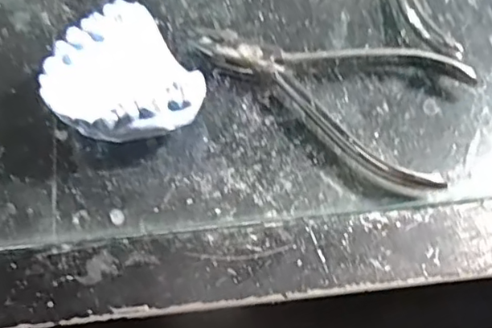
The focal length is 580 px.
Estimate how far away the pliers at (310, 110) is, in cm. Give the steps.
Edges: (197, 30), (445, 187)
True size across the view ≈ 12.8 cm
Apparent size = √((445 - 197)² + (187 - 30)²) = 294 px
Depth = focal length × true size / apparent size = 580 × 12.8 / 294 = 25.3 cm
